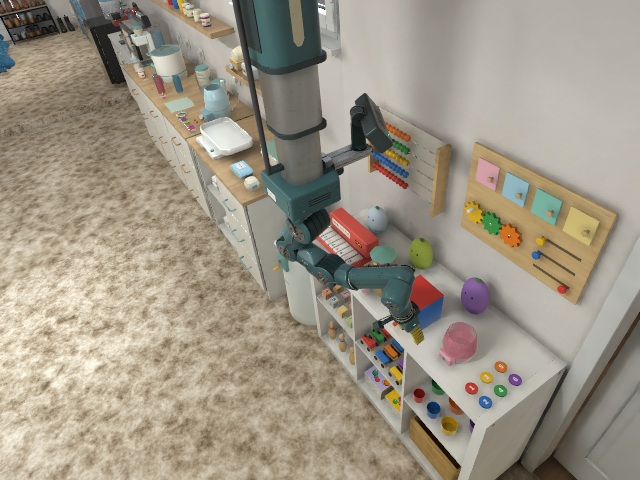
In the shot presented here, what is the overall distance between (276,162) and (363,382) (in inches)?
50.50

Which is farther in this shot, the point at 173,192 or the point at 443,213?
the point at 173,192

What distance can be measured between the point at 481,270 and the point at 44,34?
871.0 cm

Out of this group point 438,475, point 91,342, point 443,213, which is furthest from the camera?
point 91,342

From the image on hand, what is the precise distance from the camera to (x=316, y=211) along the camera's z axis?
1350 millimetres

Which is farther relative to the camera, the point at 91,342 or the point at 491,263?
the point at 91,342

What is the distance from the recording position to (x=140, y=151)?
14.831ft

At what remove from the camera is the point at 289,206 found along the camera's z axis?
3.925 ft

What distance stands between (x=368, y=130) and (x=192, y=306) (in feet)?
6.924

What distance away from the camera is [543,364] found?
5.051 ft

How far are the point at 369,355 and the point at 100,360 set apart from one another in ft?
5.451

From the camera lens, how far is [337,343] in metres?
2.560

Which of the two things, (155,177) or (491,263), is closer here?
(491,263)

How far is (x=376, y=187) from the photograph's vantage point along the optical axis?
2.136m

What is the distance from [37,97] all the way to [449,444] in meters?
6.222

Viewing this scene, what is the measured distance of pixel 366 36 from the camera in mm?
1723

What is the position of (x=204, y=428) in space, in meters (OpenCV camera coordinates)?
(-0.594, 0.970, 2.295)

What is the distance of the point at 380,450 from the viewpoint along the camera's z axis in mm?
2137

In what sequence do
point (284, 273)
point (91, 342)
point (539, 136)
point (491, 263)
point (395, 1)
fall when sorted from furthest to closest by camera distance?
point (91, 342), point (284, 273), point (491, 263), point (395, 1), point (539, 136)

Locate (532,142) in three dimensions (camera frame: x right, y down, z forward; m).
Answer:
(0.610, -0.280, 1.281)

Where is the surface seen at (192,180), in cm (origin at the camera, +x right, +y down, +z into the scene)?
(-97.6, -45.5, 341.3)

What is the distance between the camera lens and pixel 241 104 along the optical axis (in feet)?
10.563

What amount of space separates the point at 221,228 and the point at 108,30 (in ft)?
11.814
